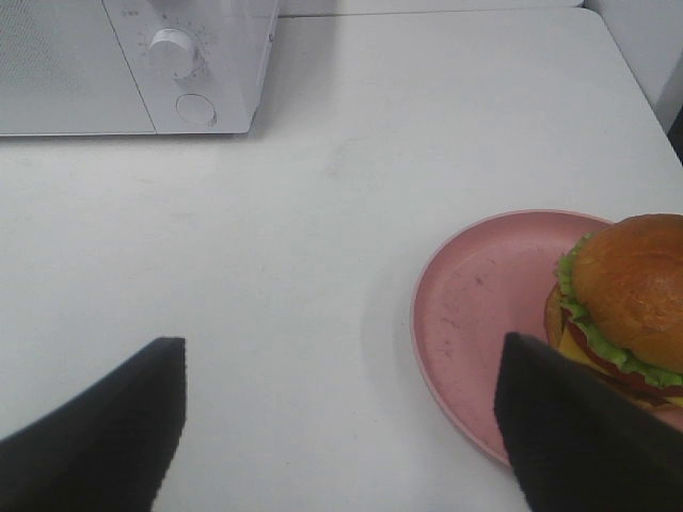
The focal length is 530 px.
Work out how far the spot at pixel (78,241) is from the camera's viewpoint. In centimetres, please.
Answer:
46.5 centimetres
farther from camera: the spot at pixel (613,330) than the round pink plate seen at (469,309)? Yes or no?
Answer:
No
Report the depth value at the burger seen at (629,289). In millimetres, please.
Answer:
267 millimetres
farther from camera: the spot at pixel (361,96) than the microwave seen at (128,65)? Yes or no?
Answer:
Yes
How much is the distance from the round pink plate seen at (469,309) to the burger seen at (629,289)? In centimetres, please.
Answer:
13.2 centimetres
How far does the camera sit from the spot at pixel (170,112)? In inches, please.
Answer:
19.9 inches
